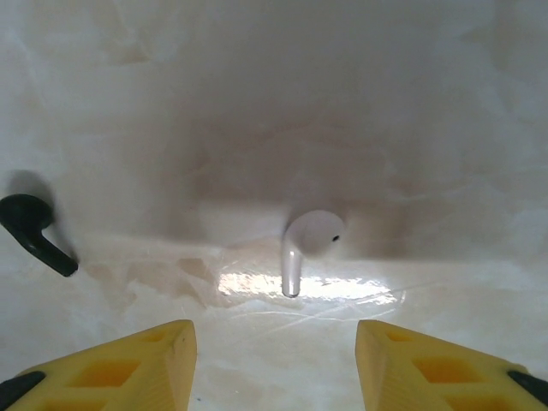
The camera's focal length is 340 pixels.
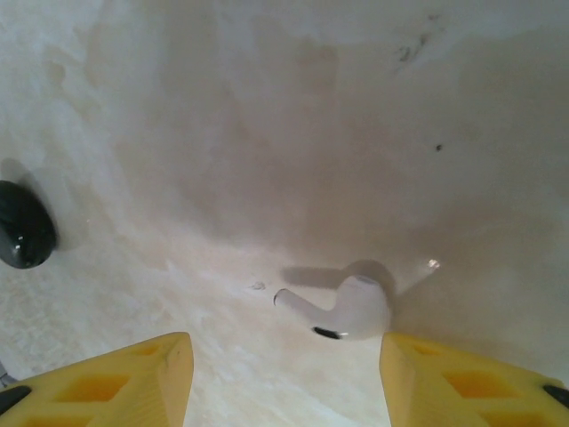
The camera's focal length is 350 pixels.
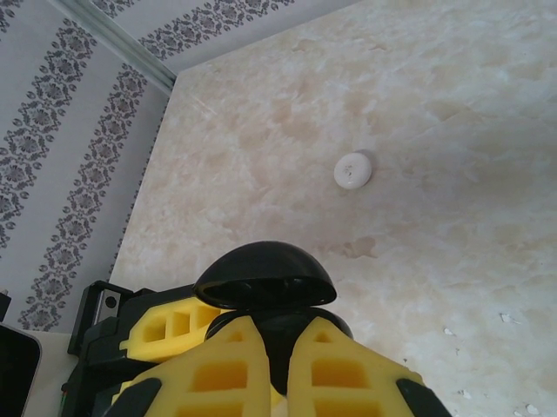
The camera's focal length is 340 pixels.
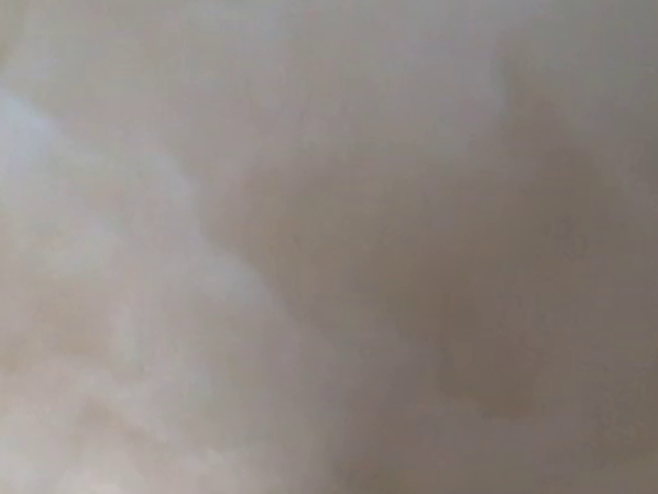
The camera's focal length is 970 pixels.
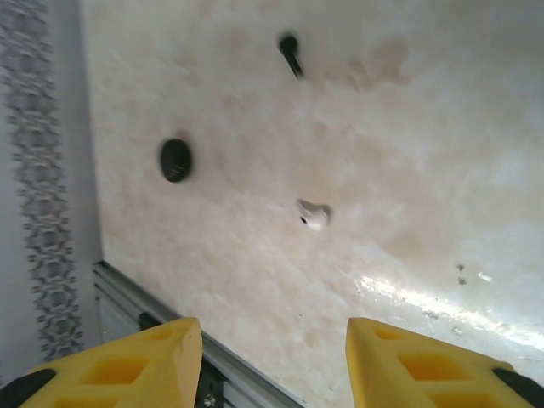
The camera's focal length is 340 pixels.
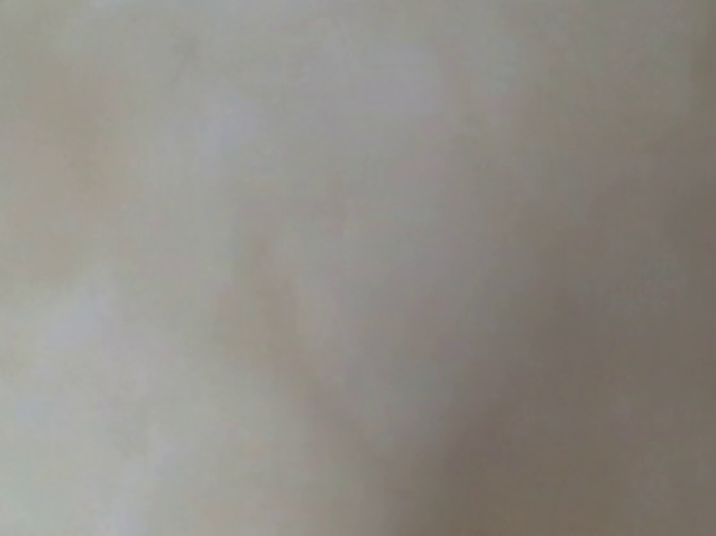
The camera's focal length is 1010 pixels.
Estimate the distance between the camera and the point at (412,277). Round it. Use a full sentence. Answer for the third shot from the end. The point at (412,277) has a depth from the camera of 3 inches.
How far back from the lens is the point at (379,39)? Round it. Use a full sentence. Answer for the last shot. Looking through the camera, the point at (379,39) is about 4 inches away.
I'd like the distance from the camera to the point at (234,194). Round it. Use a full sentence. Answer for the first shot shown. The depth of the point at (234,194) is 4 inches.
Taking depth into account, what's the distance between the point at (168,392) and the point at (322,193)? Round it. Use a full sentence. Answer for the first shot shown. A straight line from the point at (168,392) to the point at (322,193) would be 3 inches long.
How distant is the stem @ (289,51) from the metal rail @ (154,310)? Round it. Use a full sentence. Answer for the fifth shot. The vector from the metal rail @ (154,310) to the stem @ (289,51) has a length of 16 inches.
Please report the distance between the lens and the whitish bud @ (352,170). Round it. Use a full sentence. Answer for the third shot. The whitish bud @ (352,170) is at a depth of 17 inches.
